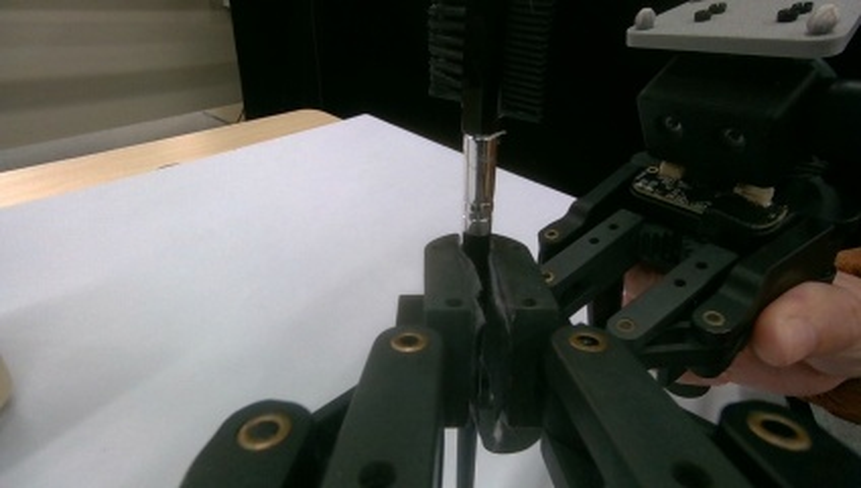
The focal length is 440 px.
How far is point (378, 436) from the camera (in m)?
0.052
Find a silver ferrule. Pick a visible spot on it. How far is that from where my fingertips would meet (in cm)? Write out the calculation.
Where the fingertips would meet: pixel (468, 273), depth ≈ 11.4 cm
Silver ferrule: pixel (480, 145), depth ≈ 8.4 cm
Ahead = object depth - fingertip depth = 8.4 - 11.4 = -3.0 cm
Right of the fingertips ≈ 0.0 cm
Down from the fingertips ≈ -2.6 cm
Straight-line distance = √(ahead² + right² + down²) = √((-3.0)² + 0.0² + (-2.6)²) = 4.0 cm
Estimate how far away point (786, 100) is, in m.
0.116
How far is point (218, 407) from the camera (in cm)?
21.2
